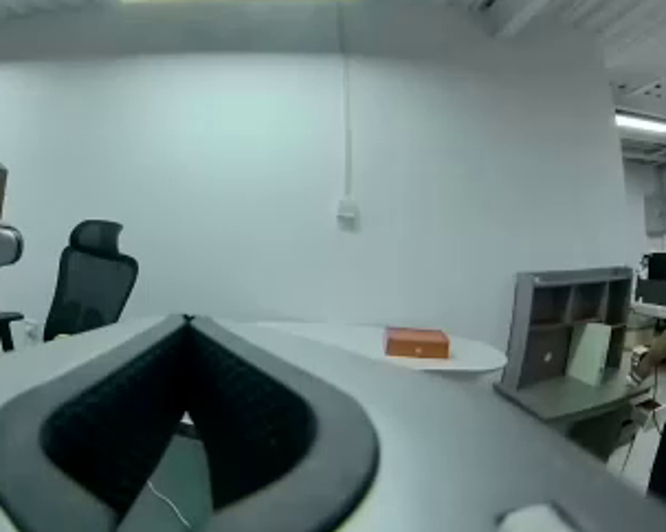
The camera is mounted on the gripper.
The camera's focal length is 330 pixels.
**Question:** Need the closer of the small orange box at pixel (416, 346) and the point at (447, 16) to the camera.
**Answer:** the small orange box at pixel (416, 346)

**Question:** For this image, determine the depth of the point at (396, 73). Use feet.
**Answer:** 5.6 feet

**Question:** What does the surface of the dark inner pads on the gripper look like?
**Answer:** It is black with a textured, grid-like pattern.

**Question:** how about the point at (89, 300), is it farther than 3 feet from the camera
Return a boolean.
**Answer:** true

**Question:** What's the distance from my viewpoint to the point at (260, 258)? Use feet.
**Answer:** 5.6 feet

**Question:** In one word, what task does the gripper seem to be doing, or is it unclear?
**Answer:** Unclear

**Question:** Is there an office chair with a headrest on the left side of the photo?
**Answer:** Yes, there is a black office chair with a headrest on the left.

